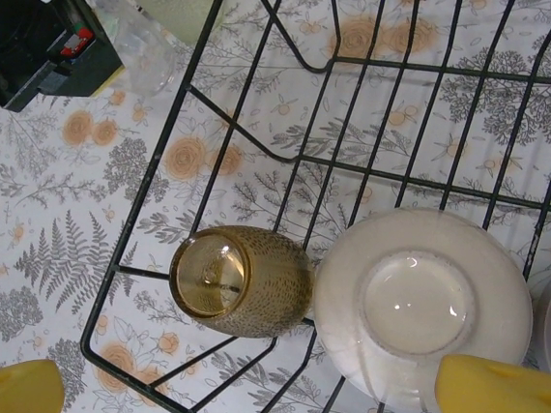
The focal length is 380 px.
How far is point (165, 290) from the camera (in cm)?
32.4
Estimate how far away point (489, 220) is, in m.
0.240
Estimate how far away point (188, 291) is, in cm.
20.4
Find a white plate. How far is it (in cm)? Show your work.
Location: (417, 287)
Edges: (331, 357), (505, 252)
Size in the image = sqrt((505 - 331)^2 + (357 - 252)^2) = 203 px
Real size ≈ 9.7 cm
Distance = focal length * real size / size in the image = 380 * 9.7 / 203 = 18.2 cm
